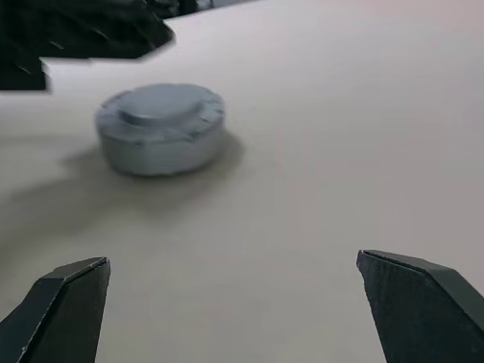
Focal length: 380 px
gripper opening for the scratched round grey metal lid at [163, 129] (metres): 0.084
